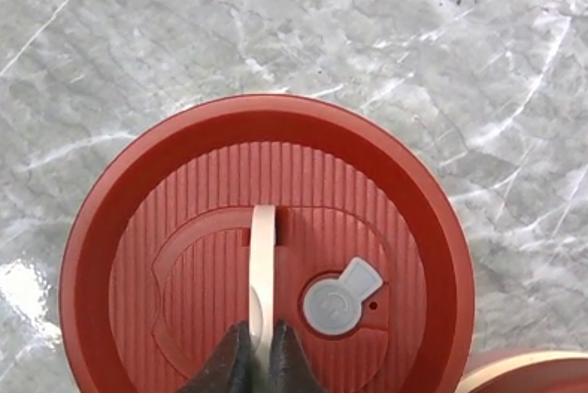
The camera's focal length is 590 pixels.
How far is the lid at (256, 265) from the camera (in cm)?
16.1
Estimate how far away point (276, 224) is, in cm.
16.4
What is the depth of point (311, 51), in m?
0.233
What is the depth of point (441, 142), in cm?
23.0
